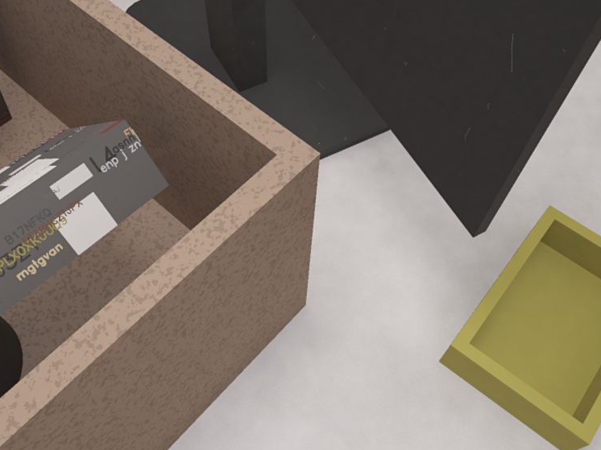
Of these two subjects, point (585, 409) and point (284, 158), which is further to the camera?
point (585, 409)

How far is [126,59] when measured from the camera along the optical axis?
30.6 centimetres

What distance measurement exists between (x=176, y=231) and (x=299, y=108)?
0.139 metres

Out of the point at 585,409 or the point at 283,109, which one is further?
the point at 283,109

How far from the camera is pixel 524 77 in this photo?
0.225 meters

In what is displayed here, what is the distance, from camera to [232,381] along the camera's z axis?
38.1cm

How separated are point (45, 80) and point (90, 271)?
0.139 m

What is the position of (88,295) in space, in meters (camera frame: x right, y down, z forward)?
(-0.141, 0.047, 0.405)

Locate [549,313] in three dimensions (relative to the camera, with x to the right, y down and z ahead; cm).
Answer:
(16.7, 6.0, 40.8)

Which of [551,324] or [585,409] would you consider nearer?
[585,409]

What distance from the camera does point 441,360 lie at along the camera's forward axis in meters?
0.388

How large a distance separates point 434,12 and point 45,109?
0.341 m

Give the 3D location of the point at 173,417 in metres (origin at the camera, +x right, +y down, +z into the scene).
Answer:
(-0.069, 0.104, 0.330)

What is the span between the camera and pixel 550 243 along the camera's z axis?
16.94 inches

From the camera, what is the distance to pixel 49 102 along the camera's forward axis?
1.521 feet

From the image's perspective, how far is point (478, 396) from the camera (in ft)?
1.253

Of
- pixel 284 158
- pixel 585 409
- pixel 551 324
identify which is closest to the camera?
pixel 284 158

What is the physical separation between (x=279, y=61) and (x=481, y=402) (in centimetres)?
30.6

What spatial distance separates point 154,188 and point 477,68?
15.2 centimetres

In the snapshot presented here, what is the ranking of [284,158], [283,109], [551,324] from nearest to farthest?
[284,158], [551,324], [283,109]

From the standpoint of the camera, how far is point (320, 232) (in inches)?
17.23

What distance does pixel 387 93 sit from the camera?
1.064 ft

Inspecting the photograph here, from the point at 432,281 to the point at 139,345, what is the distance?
24.0 centimetres
